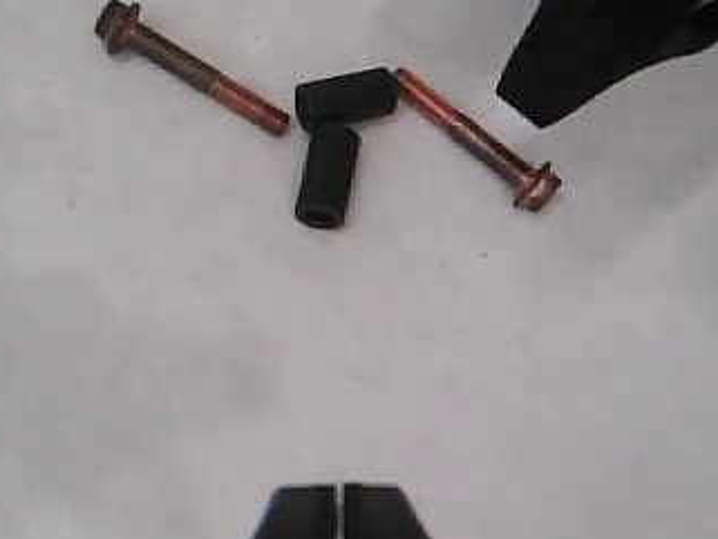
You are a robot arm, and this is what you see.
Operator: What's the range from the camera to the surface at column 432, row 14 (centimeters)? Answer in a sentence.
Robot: The estimated depth of the surface at column 432, row 14 from the camera is 42 cm.
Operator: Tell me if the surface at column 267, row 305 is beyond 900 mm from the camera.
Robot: Nope
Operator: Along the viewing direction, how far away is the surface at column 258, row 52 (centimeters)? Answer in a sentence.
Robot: The surface at column 258, row 52 is at a depth of 40 cm.
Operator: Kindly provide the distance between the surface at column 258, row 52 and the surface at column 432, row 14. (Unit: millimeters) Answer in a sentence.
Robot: The surface at column 432, row 14 lies at a distance from the surface at column 258, row 52 of about 71 mm.
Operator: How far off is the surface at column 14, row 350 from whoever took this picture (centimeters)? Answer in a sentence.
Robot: Measured from the camera, the surface at column 14, row 350 is 34 cm away.
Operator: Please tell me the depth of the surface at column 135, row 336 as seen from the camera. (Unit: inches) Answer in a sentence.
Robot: From the lens, the surface at column 135, row 336 is about 14 in away.
